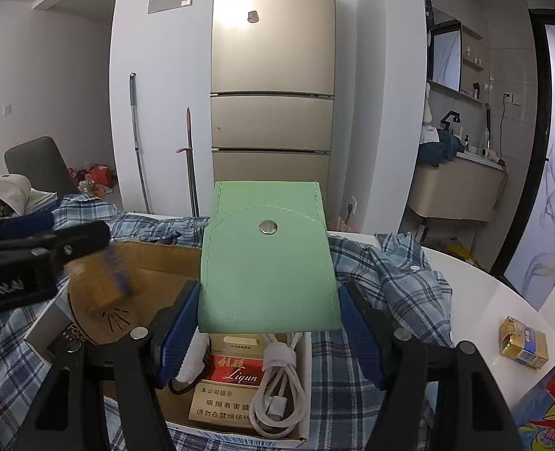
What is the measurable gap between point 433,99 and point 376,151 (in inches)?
31.33

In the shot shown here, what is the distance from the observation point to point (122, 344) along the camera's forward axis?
0.06m

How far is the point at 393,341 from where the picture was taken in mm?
68

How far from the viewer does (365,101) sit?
117.9 cm

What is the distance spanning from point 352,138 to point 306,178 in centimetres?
61.3

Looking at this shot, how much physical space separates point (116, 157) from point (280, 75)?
1.39 m

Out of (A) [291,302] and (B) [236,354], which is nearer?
(A) [291,302]

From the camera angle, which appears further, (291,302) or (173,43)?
(173,43)

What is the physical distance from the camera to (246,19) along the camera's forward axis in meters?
0.73

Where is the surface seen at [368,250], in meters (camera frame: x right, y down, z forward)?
(0.113, 0.031, 0.289)

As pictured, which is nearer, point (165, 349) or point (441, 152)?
point (165, 349)

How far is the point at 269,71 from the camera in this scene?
2.808 ft

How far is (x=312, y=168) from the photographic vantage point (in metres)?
1.06

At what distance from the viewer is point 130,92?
126.9cm

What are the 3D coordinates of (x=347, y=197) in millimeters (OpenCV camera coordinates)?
(466, -183, 1566)

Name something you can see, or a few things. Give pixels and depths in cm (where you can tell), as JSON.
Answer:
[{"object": "coiled white cable", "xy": [281, 386]}, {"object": "red bag", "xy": [551, 401]}, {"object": "white table", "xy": [480, 298]}, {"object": "red-and-gold Liqun pack", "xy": [229, 386], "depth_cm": 14.3}, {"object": "green pouch", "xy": [267, 266], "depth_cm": 12.2}]

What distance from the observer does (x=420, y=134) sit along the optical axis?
3.385ft

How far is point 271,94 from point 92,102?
9.362ft
